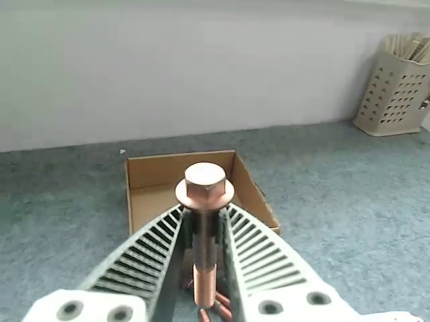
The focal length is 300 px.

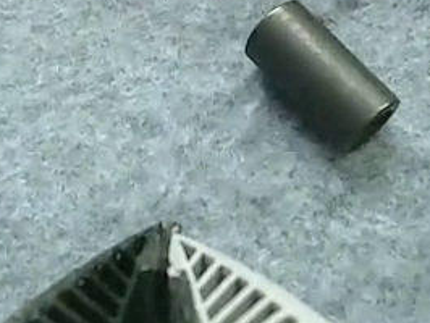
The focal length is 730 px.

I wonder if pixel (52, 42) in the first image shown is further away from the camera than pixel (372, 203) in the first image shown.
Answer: no
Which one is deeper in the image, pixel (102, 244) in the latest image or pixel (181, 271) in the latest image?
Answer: pixel (102, 244) in the latest image
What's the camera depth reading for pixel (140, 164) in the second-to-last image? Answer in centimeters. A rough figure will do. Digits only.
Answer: 40
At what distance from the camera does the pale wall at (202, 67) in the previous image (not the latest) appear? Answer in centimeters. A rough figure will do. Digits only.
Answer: 49
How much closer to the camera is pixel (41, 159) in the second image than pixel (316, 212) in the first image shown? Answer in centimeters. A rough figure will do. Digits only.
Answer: 25
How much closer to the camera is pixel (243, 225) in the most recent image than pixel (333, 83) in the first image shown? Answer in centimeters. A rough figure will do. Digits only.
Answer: 44
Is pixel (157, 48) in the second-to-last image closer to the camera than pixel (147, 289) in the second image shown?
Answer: no
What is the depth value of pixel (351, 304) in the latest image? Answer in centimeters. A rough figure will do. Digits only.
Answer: 16
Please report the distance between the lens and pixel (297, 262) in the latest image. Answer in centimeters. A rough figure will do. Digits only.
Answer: 16
